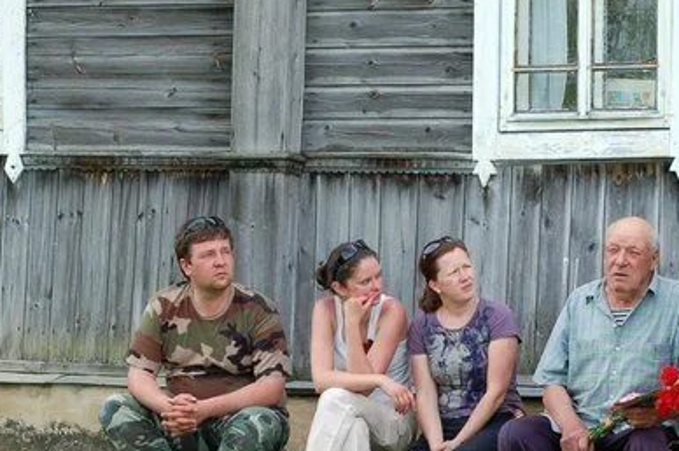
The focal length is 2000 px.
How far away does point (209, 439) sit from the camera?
27.7ft

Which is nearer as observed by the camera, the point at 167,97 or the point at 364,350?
the point at 364,350

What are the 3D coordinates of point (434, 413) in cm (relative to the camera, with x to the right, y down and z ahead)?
(38, 76, 802)

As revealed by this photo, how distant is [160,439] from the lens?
8465 mm

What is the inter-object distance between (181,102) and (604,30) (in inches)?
85.7

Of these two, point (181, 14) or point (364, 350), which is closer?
point (364, 350)

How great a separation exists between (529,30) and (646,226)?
196cm

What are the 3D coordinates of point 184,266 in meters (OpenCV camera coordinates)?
(-0.66, 0.18, 8.53)

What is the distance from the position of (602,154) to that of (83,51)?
279 cm

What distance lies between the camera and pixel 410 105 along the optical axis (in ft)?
31.5

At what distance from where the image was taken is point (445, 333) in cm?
809

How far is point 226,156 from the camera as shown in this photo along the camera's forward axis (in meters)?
9.74

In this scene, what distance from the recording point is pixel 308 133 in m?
9.75

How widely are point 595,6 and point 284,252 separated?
187 cm

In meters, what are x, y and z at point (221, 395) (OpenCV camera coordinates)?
(-0.50, 0.72, 8.41)

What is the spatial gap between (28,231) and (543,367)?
3.50 meters

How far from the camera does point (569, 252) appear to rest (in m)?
9.27

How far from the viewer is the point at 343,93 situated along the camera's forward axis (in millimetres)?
9713

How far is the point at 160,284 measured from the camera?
10052 mm

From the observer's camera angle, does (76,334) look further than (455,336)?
Yes

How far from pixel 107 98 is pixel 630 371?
3.64 meters
